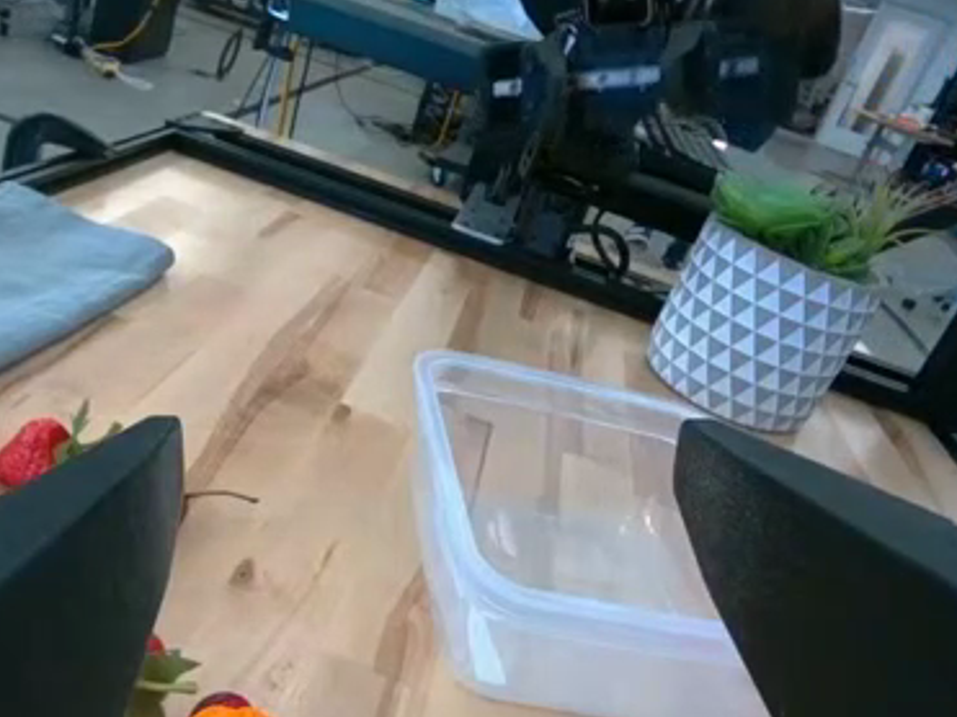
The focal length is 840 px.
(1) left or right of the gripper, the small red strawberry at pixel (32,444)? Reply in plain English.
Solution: Aligning the TCP with the small red strawberry at pixel (32,444) requires a shift to the left.
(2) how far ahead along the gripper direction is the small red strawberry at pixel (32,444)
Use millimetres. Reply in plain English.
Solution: Projected onto the approach axis, the distance from the fingertips to the small red strawberry at pixel (32,444) comes to 191 mm.
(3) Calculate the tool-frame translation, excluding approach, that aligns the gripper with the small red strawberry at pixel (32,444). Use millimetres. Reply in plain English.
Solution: To line the gripper up with the small red strawberry at pixel (32,444) in its own frame, it should move 138 mm to the left and 106 mm down.
